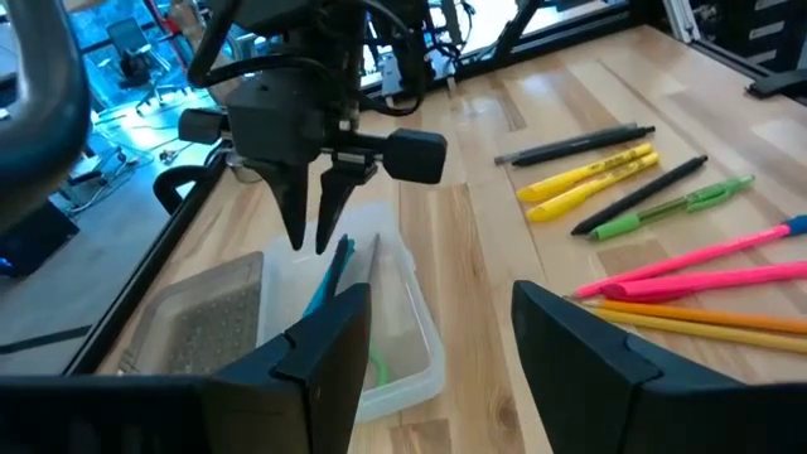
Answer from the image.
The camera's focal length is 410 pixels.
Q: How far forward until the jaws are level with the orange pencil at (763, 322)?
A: Estimated 11.2 cm.
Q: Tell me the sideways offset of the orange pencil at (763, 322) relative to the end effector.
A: Should be 20.2 cm to the right.
